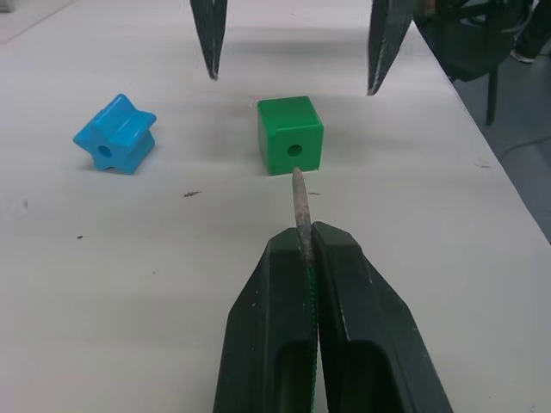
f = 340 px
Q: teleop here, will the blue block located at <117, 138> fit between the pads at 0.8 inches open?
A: No
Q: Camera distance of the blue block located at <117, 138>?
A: 16.2 centimetres
